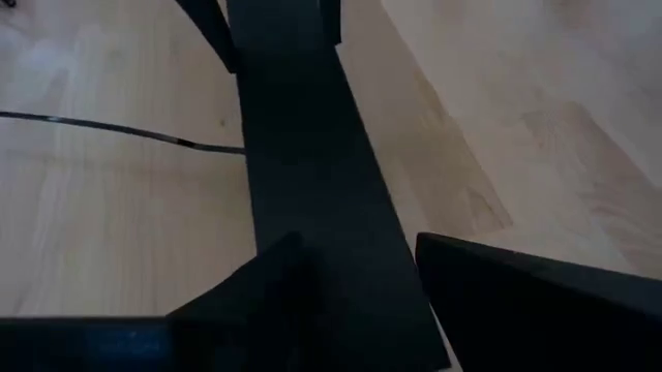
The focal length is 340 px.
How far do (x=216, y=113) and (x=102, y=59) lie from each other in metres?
0.119

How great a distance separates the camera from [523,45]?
24.9cm

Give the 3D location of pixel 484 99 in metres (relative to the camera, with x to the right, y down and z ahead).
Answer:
(0.101, -0.059, 0.223)

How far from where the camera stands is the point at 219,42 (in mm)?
163

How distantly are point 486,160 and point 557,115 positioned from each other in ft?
0.206

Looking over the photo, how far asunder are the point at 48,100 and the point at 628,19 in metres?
0.443

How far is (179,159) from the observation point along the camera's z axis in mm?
208

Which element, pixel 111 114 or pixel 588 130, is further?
pixel 111 114

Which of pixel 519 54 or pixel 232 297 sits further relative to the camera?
pixel 519 54

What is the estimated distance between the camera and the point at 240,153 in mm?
209

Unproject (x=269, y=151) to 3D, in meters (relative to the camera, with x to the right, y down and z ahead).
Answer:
(-0.025, -0.014, 0.130)

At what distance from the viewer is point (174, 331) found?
0.034 metres

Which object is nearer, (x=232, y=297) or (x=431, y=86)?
(x=232, y=297)

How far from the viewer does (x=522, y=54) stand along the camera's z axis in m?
0.245

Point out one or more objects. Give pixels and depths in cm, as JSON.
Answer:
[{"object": "strip", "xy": [309, 207], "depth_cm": 11.4}]

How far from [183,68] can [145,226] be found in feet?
0.430

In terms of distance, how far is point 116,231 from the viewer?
184 millimetres

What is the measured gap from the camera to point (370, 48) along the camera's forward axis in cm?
25.5
